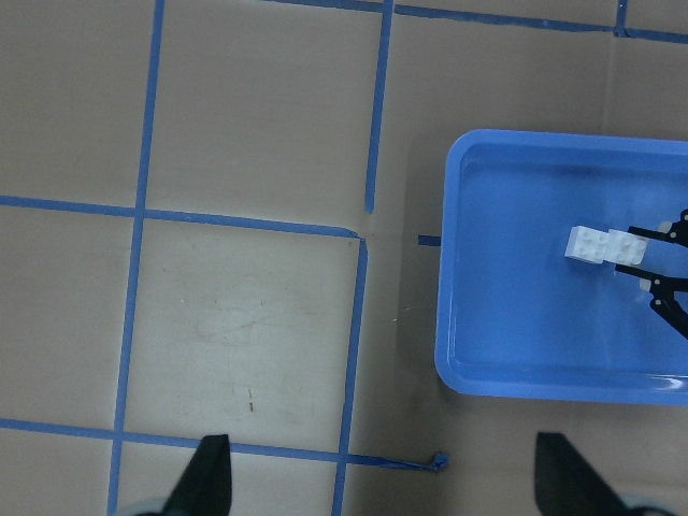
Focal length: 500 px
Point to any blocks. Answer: x=602, y=246
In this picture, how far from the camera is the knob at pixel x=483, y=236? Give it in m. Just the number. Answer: Not visible
